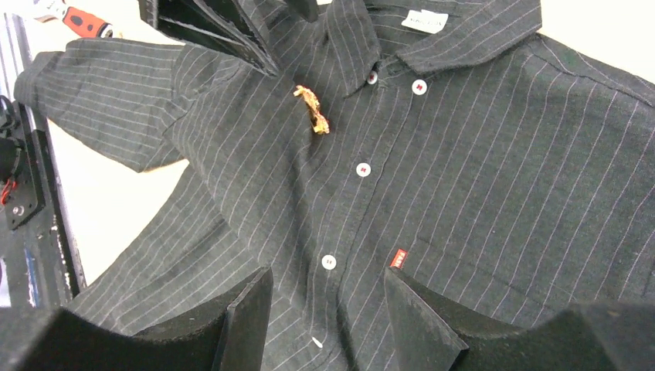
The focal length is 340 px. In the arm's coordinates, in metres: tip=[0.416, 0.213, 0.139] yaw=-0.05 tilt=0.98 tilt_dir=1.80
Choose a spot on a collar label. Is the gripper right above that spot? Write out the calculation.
Collar label: pixel (426, 21)
Where the gripper would land: (388, 264)
Error right in the picture ~ 0.040 m
Error up in the picture ~ 0.198 m
Picture right, in the arm's axes = (cos(yaw), sin(yaw)) = (cos(-0.05), sin(-0.05)) = (0.999, -0.050)
Picture up, in the arm's axes = (-sin(yaw), cos(yaw)) = (0.050, 0.999)
Move = error right * picture right + error up * picture up = 0.040 * (0.999, -0.050) + 0.198 * (0.050, 0.999) = (0.050, 0.196) m
New position = tip + move = (0.416, 0.213) + (0.050, 0.196) = (0.466, 0.409) m
Distance to move = sqrt(0.050**2 + 0.196**2) = 0.202 m
Lined up (within 0.02 m)? 0.202 >= 0.02, so no
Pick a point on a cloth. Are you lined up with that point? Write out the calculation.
Cloth: pixel (503, 160)
Where the gripper would land: (388, 264)
Error right in the picture ~ 0.086 m
Error up in the picture ~ 0.071 m
Picture right, in the arm's axes = (cos(yaw), sin(yaw)) = (cos(-0.05), sin(-0.05)) = (0.999, -0.050)
Picture up, in the arm's axes = (-sin(yaw), cos(yaw)) = (0.050, 0.999)
Move = error right * picture right + error up * picture up = 0.086 * (0.999, -0.050) + 0.071 * (0.050, 0.999) = (0.089, 0.067) m
New position = tip + move = (0.416, 0.213) + (0.089, 0.067) = (0.505, 0.280) m
Distance to move = sqrt(0.089**2 + 0.067**2) = 0.111 m
Lined up (within 0.02 m)? 0.111 >= 0.02, so no
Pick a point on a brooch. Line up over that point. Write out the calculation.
Brooch: pixel (319, 121)
Where the gripper would land: (388, 264)
Error right in the picture ~ -0.054 m
Error up in the picture ~ 0.120 m
Picture right, in the arm's axes = (cos(yaw), sin(yaw)) = (cos(-0.05), sin(-0.05)) = (0.999, -0.050)
Picture up, in the arm's axes = (-sin(yaw), cos(yaw)) = (0.050, 0.999)
Move = error right * picture right + error up * picture up = -0.054 * (0.999, -0.050) + 0.120 * (0.050, 0.999) = (-0.048, 0.123) m
New position = tip + move = (0.416, 0.213) + (-0.048, 0.123) = (0.368, 0.336) m
Distance to move = sqrt((-0.048)**2 + 0.123**2) = 0.132 m
Already lined up (within 0.02 m)? 0.132 >= 0.02, so no
